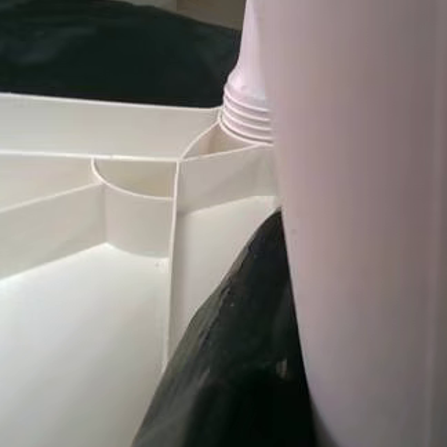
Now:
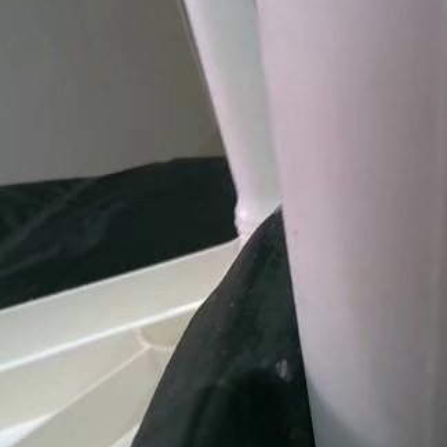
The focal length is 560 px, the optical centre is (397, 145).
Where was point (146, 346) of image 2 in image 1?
[99, 180]
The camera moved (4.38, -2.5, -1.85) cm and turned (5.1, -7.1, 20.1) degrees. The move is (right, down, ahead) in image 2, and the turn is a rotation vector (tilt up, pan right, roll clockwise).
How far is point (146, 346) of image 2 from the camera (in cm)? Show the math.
In image 1: (99, 180)
Lens distortion: small
Without the rotation = (99, 180) rotated by (-5.1, 7.1, -20.1) degrees = (214, 312)
Shift in x = 214 - 146 = 68 px
Pixels from centre = 214 - 397 = -183 px
Depth = (focal length · move right - pixels from centre · move ahead) / shift = (560 · 4.38 - (-183) · (-1.85)) / 68 = (2452.8 - 338.55) / 68 = 2114.25 / 68 = 31.1 cm
